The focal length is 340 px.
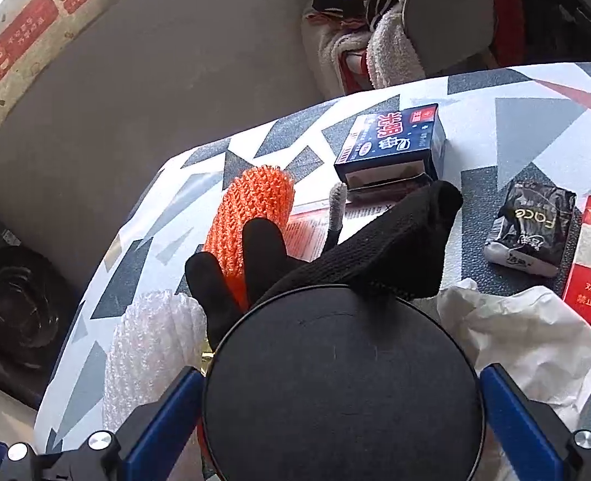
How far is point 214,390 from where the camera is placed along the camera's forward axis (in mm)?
102

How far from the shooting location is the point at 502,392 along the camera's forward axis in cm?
8.1

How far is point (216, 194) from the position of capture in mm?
434

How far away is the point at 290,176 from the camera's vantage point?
0.368 meters

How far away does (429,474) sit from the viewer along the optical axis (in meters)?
0.079

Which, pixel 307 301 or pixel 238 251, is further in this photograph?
pixel 238 251

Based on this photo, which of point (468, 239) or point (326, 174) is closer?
point (468, 239)

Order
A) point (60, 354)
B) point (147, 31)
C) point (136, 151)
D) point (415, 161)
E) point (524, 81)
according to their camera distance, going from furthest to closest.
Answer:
point (136, 151)
point (147, 31)
point (60, 354)
point (524, 81)
point (415, 161)

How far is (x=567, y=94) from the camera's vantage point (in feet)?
0.812

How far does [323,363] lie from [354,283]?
33mm

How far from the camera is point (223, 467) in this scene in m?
0.086

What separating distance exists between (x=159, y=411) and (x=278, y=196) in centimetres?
18.0

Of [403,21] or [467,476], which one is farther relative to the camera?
[403,21]

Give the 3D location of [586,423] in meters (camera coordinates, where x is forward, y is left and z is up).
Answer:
(0.094, -0.130, -0.081)

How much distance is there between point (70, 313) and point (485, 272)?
1409mm

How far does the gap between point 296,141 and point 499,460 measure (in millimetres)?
403

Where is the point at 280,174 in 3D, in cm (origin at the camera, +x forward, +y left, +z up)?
(25.9, 1.2, 5.1)

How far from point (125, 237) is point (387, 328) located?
51.0cm

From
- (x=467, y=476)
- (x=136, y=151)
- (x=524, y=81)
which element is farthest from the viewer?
(x=136, y=151)

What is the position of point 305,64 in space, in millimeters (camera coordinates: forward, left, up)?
(1088, -15, 620)

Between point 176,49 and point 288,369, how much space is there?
1.169 meters

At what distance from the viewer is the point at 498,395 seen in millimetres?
83

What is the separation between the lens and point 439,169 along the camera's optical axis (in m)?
0.243
